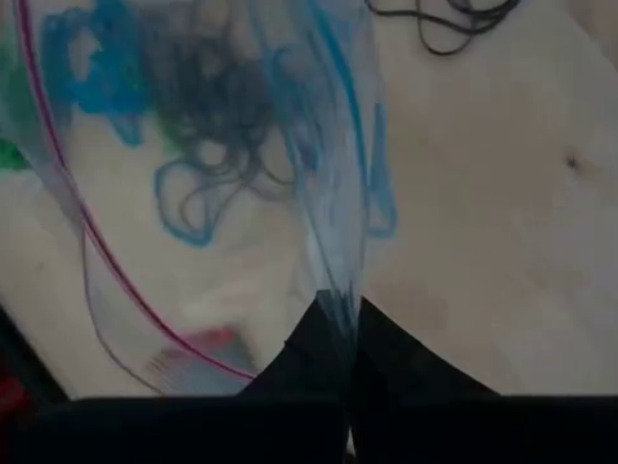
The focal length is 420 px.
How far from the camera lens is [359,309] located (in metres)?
0.092

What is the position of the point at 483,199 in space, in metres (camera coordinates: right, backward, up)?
(0.097, -0.232, 0.018)

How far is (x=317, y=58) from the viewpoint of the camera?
242 millimetres

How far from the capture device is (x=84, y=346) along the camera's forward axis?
392 mm

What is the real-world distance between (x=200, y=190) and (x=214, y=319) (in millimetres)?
101

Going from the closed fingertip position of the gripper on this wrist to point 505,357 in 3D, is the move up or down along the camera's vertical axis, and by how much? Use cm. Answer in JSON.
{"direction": "down", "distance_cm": 5.6}

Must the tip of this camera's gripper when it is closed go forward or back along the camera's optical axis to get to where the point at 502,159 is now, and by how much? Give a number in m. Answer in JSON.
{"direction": "forward", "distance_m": 0.114}

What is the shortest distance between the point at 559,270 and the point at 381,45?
0.157 m

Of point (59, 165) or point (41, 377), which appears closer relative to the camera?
point (59, 165)

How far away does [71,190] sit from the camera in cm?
34.6

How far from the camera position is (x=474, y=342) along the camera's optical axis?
25.4cm

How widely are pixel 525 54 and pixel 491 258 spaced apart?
0.356ft

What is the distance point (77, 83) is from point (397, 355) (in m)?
0.336

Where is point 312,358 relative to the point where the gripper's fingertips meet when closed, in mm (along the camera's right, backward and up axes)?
(-9, 41, -1)

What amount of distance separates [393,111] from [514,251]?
0.342 ft

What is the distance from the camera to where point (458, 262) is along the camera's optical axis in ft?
0.805

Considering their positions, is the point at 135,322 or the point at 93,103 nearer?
the point at 93,103

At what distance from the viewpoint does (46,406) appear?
1.370ft

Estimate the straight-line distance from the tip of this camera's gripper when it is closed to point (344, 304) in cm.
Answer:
1.5

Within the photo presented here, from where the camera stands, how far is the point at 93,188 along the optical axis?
0.337m

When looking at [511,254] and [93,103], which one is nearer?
[511,254]

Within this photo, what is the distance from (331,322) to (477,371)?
0.699ft

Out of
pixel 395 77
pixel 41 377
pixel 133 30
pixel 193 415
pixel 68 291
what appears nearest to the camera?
pixel 193 415

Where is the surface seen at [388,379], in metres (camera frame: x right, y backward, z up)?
(0.013, -0.066, -0.023)

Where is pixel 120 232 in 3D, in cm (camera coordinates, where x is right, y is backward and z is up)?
(-15.3, -33.7, -0.1)

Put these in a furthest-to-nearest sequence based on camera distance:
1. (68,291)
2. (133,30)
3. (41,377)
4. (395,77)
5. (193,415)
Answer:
(41,377)
(68,291)
(133,30)
(395,77)
(193,415)

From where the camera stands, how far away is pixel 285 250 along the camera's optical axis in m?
0.286
